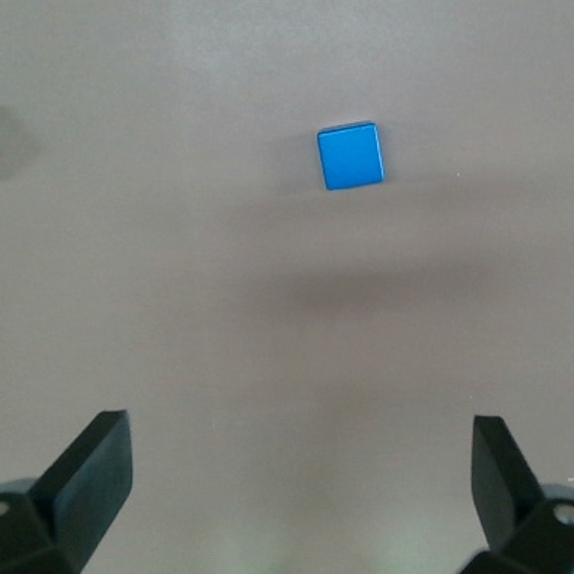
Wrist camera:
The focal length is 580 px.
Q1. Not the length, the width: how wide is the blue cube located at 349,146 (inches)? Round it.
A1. 2 in

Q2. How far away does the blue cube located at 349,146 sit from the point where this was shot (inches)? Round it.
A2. 19 in

